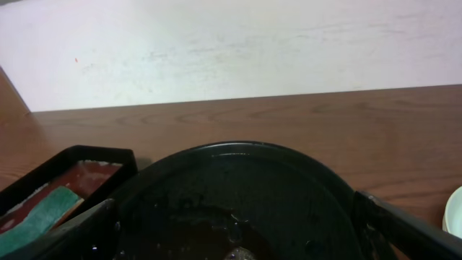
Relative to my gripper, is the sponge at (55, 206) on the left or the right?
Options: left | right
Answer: left
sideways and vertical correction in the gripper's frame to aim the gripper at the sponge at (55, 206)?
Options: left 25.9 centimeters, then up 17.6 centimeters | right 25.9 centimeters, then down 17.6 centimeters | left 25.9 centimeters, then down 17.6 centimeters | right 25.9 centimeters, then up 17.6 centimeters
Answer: left 25.9 centimeters, then down 17.6 centimeters
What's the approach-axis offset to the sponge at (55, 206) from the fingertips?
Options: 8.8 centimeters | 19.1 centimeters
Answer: 19.1 centimeters
